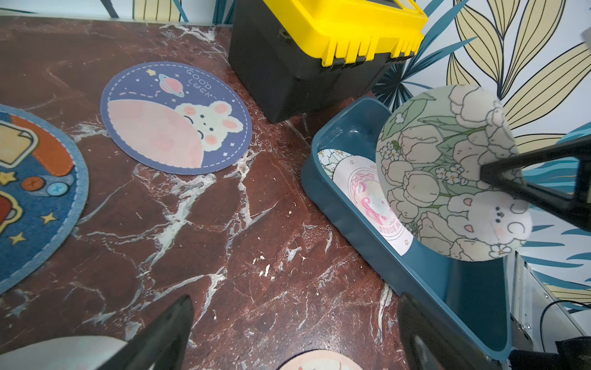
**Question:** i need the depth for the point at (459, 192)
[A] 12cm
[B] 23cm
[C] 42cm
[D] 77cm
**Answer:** B

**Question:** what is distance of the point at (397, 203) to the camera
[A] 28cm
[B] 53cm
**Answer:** A

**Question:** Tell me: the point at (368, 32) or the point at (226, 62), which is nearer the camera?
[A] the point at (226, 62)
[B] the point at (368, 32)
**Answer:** B

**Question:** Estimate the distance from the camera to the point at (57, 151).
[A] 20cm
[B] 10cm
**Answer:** A

